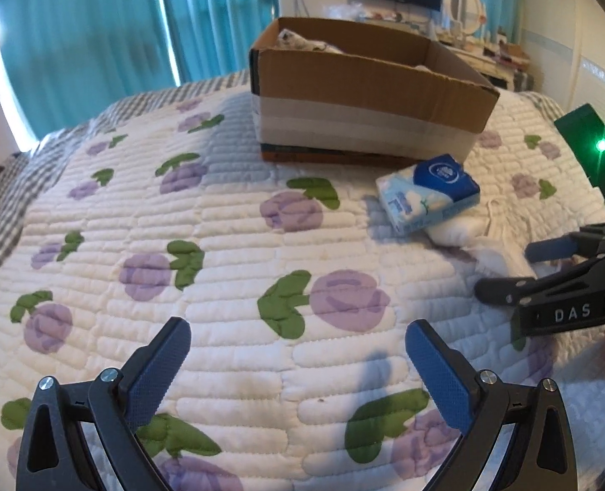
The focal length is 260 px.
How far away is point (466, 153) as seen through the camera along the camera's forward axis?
215 mm

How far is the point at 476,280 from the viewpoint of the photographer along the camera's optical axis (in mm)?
156

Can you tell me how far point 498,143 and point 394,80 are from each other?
0.750 ft

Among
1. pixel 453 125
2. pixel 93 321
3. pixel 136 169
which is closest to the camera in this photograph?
pixel 93 321

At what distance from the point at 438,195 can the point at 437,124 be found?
0.252 ft

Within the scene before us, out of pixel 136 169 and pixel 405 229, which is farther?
pixel 136 169

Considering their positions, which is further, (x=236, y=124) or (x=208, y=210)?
(x=236, y=124)

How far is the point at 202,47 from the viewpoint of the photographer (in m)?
1.516

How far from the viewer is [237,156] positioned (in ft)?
0.795

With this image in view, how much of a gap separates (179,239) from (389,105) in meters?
0.196

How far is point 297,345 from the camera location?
0.130m

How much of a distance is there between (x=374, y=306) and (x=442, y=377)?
74 millimetres

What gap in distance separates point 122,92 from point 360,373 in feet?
5.598

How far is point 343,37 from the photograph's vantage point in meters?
0.261

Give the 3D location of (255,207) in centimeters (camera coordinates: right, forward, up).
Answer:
(-3.7, 20.4, 3.0)

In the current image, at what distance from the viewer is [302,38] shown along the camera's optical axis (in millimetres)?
180

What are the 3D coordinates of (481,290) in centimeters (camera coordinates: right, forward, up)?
(12.2, 14.5, -3.0)

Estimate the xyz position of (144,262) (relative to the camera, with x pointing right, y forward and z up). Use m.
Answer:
(-0.119, 0.170, -0.013)

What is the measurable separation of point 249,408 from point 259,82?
21.3 cm

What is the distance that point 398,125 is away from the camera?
19.2 centimetres

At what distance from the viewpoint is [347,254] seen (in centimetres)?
17.6

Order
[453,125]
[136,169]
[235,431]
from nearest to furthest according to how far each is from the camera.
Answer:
[235,431], [453,125], [136,169]

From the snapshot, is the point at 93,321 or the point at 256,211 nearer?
the point at 93,321
